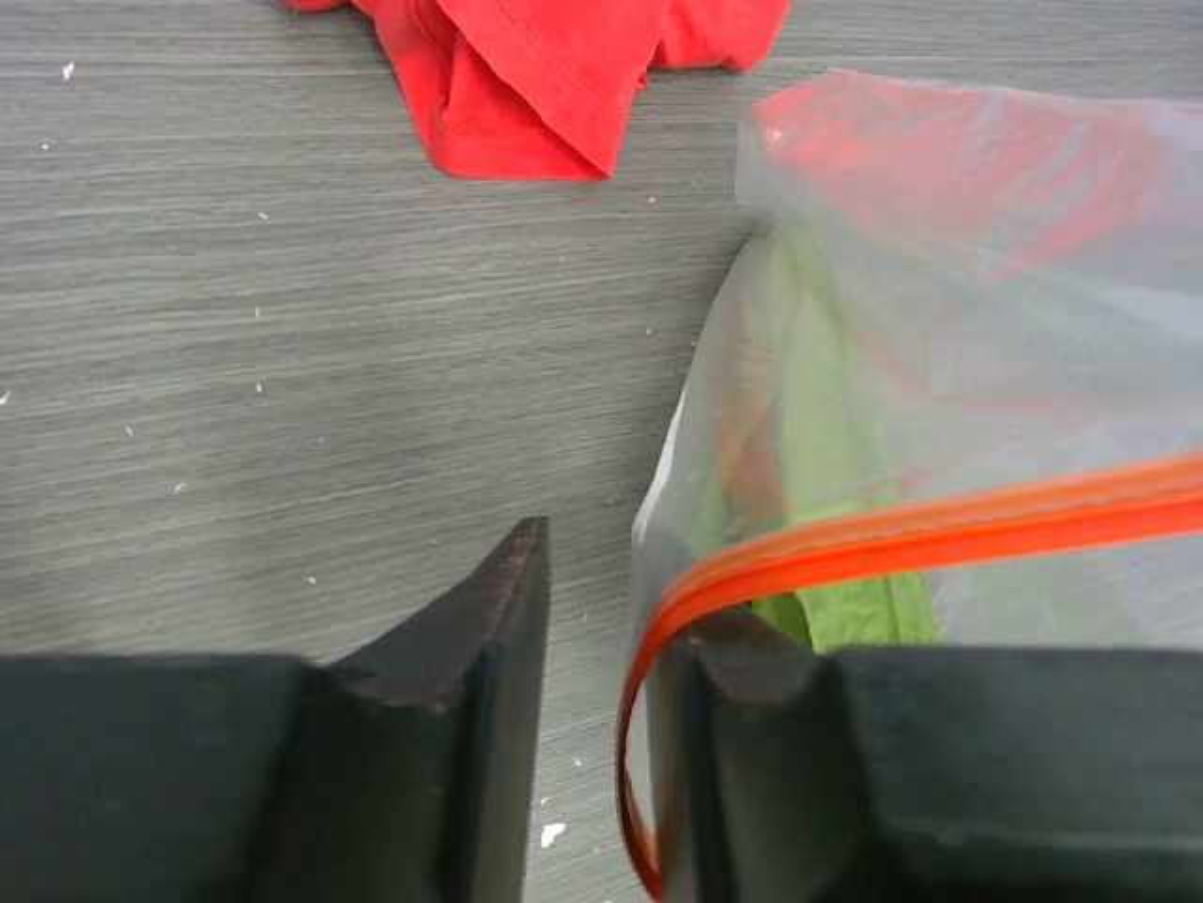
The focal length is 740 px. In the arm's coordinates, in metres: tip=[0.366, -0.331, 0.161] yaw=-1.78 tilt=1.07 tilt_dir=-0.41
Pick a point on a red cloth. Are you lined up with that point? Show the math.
Red cloth: pixel (519, 89)
Going straight down, the gripper lands at: (470, 550)
Offset right in the picture ≈ 0.004 m
Offset up in the picture ≈ 0.164 m
Picture right, in the arm's axes = (cos(yaw), sin(yaw)) = (cos(-1.78), sin(-1.78)) = (-0.208, -0.978)
Picture up, in the arm's axes = (-sin(yaw), cos(yaw)) = (0.978, -0.208)
Move = offset right × picture right + offset up × picture up = 0.004 × (-0.208, -0.978) + 0.164 × (0.978, -0.208) = (0.160, -0.038) m
Goal = tip + move = (0.366, -0.331) + (0.160, -0.038) = (0.526, -0.369) m
Length of the move = √(0.160² + (-0.038)²) = 0.164 m
Lined up (within 0.02 m)? 0.164 ≥ 0.02, so no
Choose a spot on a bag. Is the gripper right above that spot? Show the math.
Bag: pixel (933, 441)
Going straight down, the gripper lands at: (470, 550)
Offset right in the picture ≈ 0.206 m
Offset up in the picture ≈ 0.053 m
Picture right, in the arm's axes = (cos(yaw), sin(yaw)) = (cos(-1.78), sin(-1.78)) = (-0.208, -0.978)
Picture up, in the arm's axes = (-sin(yaw), cos(yaw)) = (0.978, -0.208)
Move = offset right × picture right + offset up × picture up = 0.206 × (-0.208, -0.978) + 0.053 × (0.978, -0.208) = (0.009, -0.212) m
Goal = tip + move = (0.366, -0.331) + (0.009, -0.212) = (0.375, -0.543) m
Length of the move = √(0.009² + (-0.212)²) = 0.212 m
Lined up (within 0.02 m)? 0.212 ≥ 0.02, so no
